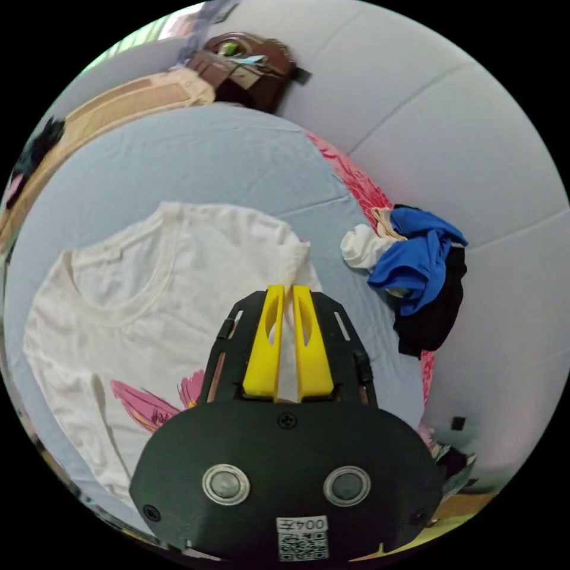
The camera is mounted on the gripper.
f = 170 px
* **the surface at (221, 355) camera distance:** 7.3 centimetres
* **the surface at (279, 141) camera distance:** 32.3 centimetres
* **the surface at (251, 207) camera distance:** 25.1 centimetres
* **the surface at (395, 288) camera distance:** 34.2 centimetres
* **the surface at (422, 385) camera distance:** 40.1 centimetres
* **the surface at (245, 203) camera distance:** 24.8 centimetres
